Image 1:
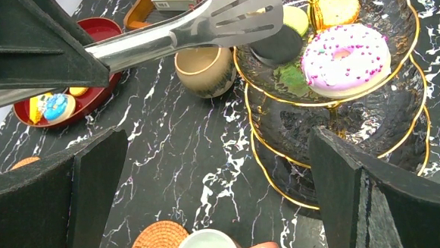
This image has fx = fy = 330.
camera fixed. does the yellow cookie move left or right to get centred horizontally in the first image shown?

left

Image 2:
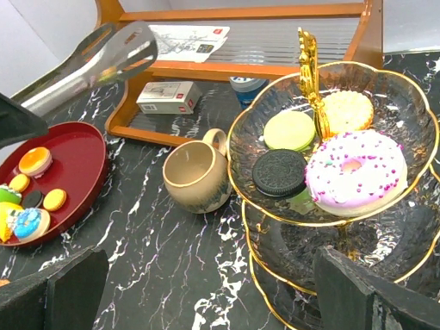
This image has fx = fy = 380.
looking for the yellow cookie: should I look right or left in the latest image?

left

